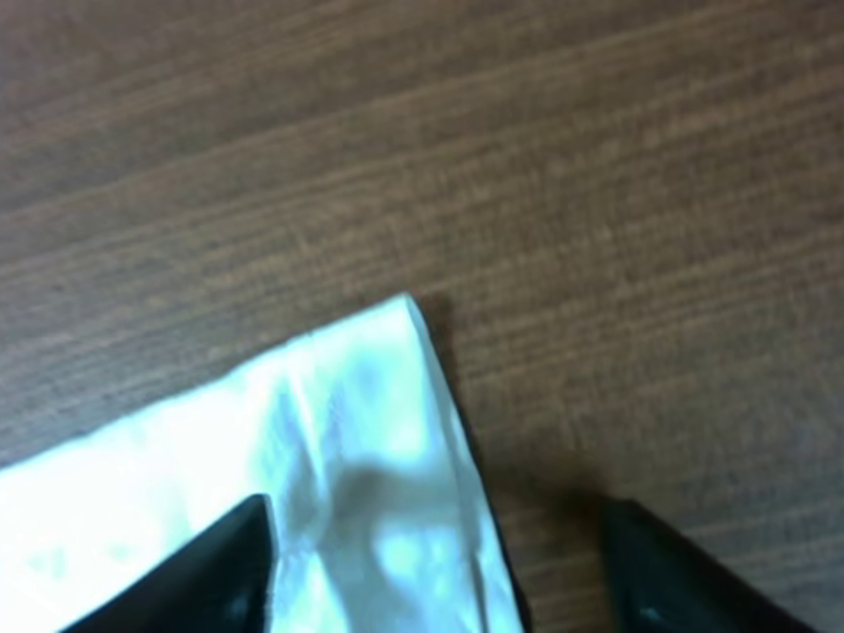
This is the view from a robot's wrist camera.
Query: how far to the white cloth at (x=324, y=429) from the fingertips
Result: approximately 3.3 centimetres
